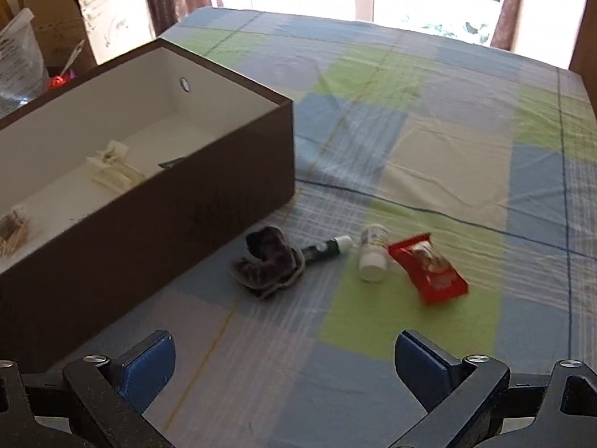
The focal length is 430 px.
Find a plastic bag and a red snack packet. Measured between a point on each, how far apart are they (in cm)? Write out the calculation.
Plastic bag: at (8, 75), depth ≈ 106.9 cm
Red snack packet: at (435, 278), depth ≈ 34.6 cm
Offset in the image plane ≈ 112.5 cm
Depth offset = 106.9 - 34.6 = 72.3 cm
Total distance = sqrt(offset in the image plane^2 + depth offset^2) = sqrt(112.5^2 + 72.3^2) = 133.7 cm
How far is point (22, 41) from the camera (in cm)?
104.6
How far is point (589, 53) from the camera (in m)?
0.579
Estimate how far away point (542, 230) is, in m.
0.399
